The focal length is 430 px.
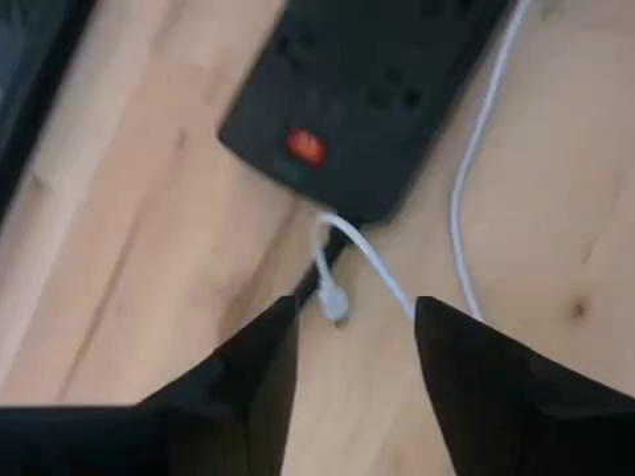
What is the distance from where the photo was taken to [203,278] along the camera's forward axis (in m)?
0.23

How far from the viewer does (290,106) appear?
19.8 cm

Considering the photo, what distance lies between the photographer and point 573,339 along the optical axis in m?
0.18

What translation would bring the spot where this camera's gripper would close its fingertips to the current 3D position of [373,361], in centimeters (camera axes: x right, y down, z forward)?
(1.6, 3.8, 9.2)

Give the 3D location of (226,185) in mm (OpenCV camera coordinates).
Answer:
(-50, -29, 235)

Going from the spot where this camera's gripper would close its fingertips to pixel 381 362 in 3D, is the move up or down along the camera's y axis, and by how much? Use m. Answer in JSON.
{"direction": "down", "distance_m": 0.039}

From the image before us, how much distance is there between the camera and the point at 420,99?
0.18 m

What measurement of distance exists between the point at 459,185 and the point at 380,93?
5.6cm

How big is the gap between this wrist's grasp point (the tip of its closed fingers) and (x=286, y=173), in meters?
0.10

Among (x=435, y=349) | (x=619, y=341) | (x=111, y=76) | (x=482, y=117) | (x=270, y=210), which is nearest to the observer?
(x=435, y=349)

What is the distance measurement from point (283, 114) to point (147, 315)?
135mm

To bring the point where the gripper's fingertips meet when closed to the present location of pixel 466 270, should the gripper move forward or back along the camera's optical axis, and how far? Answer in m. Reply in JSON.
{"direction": "forward", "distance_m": 0.084}

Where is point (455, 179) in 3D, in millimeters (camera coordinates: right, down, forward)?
(65, -28, 200)

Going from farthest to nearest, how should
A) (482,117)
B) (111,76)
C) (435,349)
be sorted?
(111,76) → (482,117) → (435,349)

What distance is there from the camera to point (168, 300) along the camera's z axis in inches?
9.36

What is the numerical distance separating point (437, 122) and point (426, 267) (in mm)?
66

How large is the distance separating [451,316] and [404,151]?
0.10 meters

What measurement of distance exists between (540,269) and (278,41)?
159mm

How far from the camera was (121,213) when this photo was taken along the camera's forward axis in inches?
10.00

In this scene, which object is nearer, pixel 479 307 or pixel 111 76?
pixel 479 307

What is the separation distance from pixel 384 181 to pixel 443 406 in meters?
0.11

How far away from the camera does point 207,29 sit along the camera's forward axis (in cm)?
25.1

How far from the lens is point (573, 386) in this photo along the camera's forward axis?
0.200ft

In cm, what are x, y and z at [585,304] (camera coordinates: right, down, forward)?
(11.3, 2.8, 17.9)

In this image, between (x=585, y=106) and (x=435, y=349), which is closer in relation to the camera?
(x=435, y=349)

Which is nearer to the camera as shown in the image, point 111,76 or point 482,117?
point 482,117

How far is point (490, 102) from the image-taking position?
199 mm
